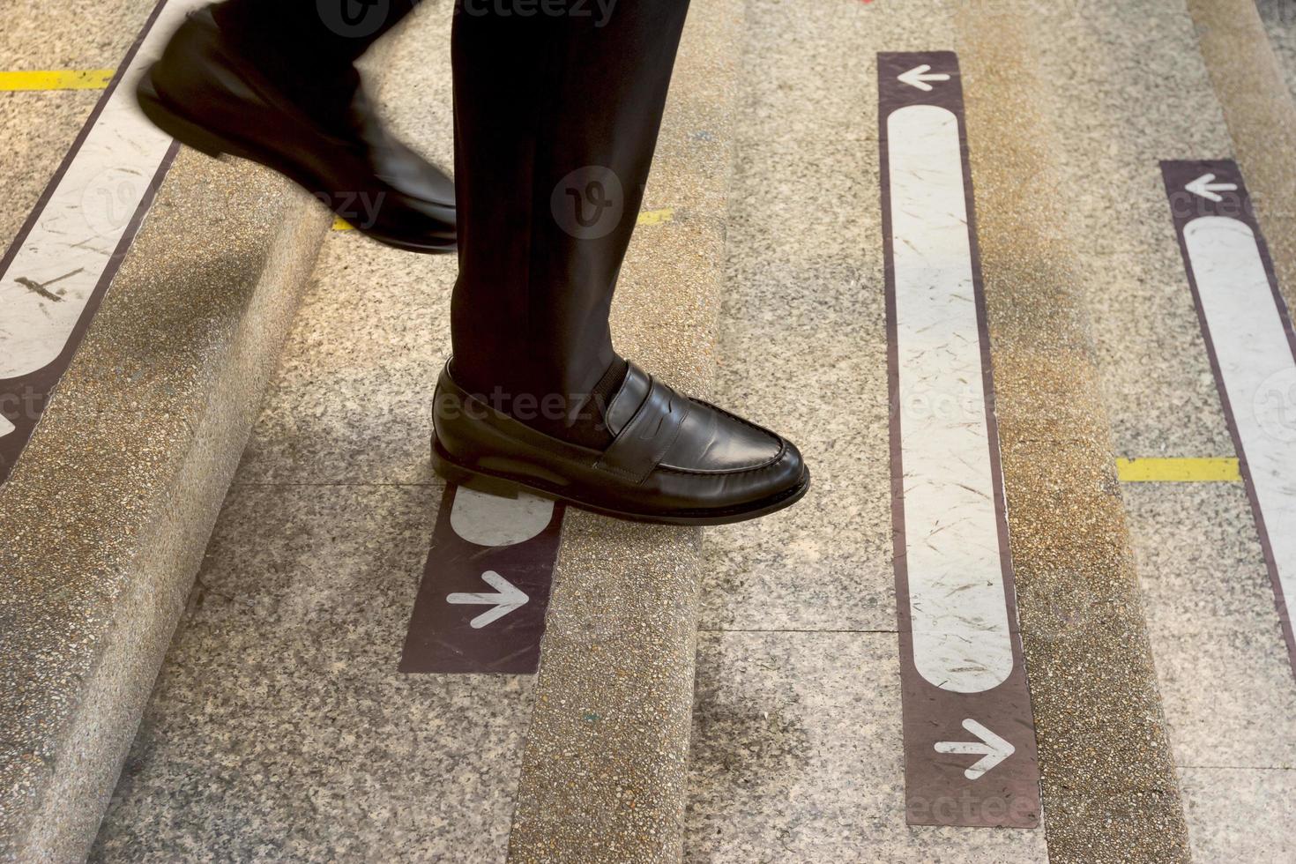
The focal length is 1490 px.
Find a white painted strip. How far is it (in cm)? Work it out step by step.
Pixel: (943, 416)
Endpoints: (918, 105), (964, 690)
Size in pixels = √((964 - 918)² + (690 - 105)²) = 587 px
Actual size ≈ 52.8 cm
Depth = focal length × actual size / size in pixels = 1490 × 52.8 / 587 = 134.0 cm
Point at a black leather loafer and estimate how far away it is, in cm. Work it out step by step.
Pixel: (636, 461)
Endpoints: (435, 438), (808, 474)
Size in pixels = √((808 - 435)² + (474 - 438)²) = 375 px
Actual size ≈ 29.4 cm
Depth = focal length × actual size / size in pixels = 1490 × 29.4 / 375 = 116.8 cm
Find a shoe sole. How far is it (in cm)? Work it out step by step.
Pixel: (551, 494)
Endpoints: (437, 473), (800, 499)
Size in pixels = √((800 - 437)² + (499 - 473)²) = 364 px
Actual size ≈ 29.4 cm
Depth = focal length × actual size / size in pixels = 1490 × 29.4 / 364 = 120.3 cm
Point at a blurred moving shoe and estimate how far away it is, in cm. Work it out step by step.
Pixel: (297, 137)
Endpoints: (160, 61), (452, 224)
Size in pixels = √((452 - 160)² + (224 - 61)²) = 334 px
Actual size ≈ 24.7 cm
Depth = focal length × actual size / size in pixels = 1490 × 24.7 / 334 = 110.2 cm
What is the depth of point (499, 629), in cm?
115.6
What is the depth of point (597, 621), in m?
1.149
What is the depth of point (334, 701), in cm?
111.5
